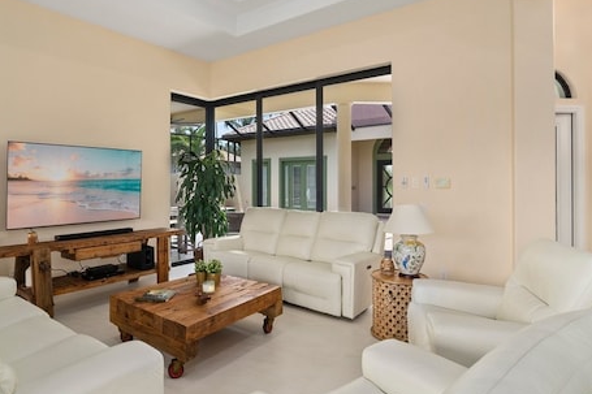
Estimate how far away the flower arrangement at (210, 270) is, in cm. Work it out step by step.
Edges: (195, 272), (222, 272)
Real span ≈ 22.4 cm
Apparent span = 222 - 195 = 27 px
Focal length ≈ 370 px
Depth = focal length × real span / apparent span = 370 × 22.4 / 27 = 307.0 cm
